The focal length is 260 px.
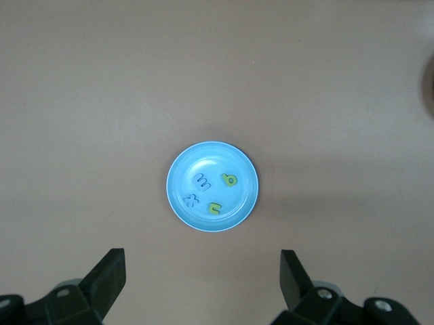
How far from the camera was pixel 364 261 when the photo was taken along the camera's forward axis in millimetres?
611

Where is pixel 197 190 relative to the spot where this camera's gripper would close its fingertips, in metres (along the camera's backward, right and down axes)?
(-0.427, -0.038, -0.006)

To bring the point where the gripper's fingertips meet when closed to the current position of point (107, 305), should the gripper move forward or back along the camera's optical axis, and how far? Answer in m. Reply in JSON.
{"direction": "back", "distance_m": 0.038}

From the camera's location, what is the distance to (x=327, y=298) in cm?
10.0

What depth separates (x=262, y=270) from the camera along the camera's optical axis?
0.613 metres

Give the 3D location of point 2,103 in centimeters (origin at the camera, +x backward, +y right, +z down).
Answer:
(-58.3, -48.4, -13.8)

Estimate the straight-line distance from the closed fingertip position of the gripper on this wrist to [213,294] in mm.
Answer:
516

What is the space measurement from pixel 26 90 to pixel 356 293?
89.1 centimetres

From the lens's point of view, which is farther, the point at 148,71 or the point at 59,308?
the point at 148,71

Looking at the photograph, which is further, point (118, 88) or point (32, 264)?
point (32, 264)

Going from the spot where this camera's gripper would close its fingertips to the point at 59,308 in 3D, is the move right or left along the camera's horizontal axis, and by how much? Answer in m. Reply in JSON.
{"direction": "left", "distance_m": 0.048}

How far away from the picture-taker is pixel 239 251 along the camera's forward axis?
2.001 ft

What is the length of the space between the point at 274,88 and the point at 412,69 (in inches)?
11.99

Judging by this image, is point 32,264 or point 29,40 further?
point 32,264

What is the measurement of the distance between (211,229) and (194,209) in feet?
0.194

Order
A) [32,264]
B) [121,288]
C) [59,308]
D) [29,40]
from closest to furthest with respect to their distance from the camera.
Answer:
[59,308]
[121,288]
[29,40]
[32,264]

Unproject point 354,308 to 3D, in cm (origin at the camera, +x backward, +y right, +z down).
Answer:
(-10.3, 5.3, 5.7)

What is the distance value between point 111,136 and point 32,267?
36.8 cm

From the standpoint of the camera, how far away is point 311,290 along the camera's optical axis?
0.107 metres

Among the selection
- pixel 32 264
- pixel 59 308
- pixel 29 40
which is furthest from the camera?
pixel 32 264

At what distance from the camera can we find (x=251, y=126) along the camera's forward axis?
585 millimetres

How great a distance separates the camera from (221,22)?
56.6 cm

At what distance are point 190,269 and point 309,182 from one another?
34.0 centimetres

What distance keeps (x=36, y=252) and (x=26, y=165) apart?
206 mm

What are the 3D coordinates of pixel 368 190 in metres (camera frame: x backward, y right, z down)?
(-0.597, 0.341, 0.056)

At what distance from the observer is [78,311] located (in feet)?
0.292

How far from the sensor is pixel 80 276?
2.030ft
